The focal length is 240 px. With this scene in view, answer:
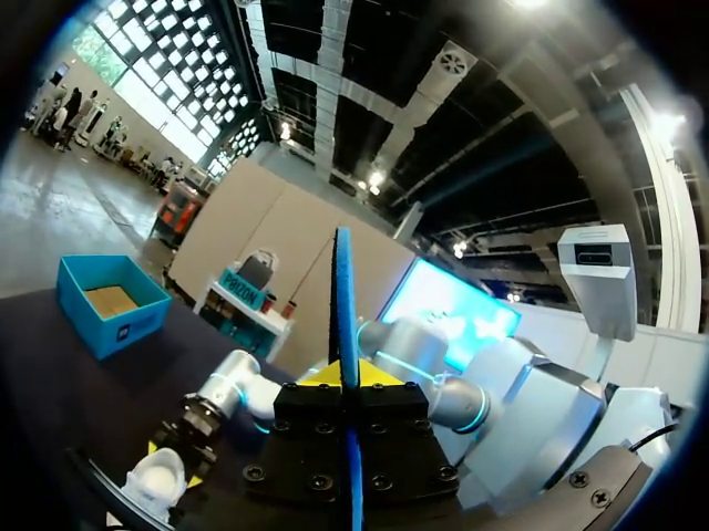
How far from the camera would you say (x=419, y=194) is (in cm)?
645.2

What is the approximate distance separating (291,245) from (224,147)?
6.381 meters

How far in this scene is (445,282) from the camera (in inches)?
72.79

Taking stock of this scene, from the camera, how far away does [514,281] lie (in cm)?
667.6

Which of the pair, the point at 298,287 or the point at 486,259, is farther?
the point at 486,259

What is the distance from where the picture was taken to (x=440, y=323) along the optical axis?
178.8cm

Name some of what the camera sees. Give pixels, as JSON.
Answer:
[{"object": "insole", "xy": [342, 309]}]

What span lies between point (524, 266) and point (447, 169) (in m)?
3.942

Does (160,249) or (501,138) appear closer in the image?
(160,249)

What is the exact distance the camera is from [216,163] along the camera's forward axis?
19.659 ft

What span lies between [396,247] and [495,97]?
338.8cm

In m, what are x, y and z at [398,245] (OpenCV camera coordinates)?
(0.441, -0.252, 2.240)

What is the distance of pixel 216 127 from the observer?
5.459m

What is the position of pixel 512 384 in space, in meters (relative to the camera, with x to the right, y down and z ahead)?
(0.328, 0.234, 0.358)

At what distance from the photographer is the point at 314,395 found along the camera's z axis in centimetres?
8.1

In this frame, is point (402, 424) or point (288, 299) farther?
point (288, 299)

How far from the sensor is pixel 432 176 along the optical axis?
5.476 meters

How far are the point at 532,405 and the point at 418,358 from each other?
230mm
